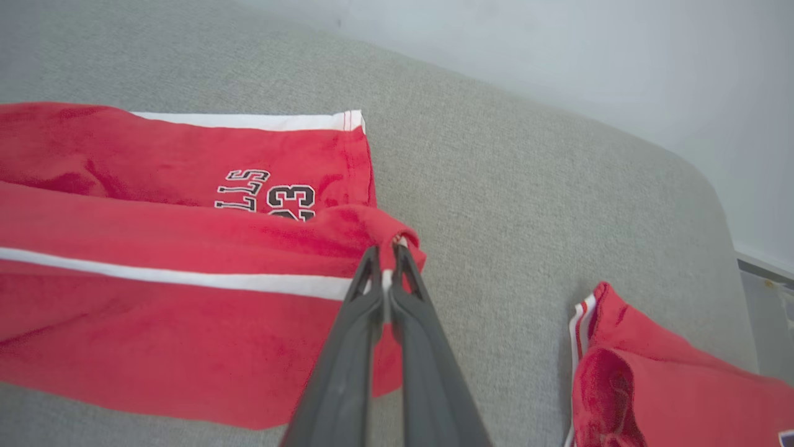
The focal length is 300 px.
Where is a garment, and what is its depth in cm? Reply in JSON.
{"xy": [188, 231], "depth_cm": 16.2}
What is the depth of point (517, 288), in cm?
22.3
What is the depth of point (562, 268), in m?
0.24
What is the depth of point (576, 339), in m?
0.21
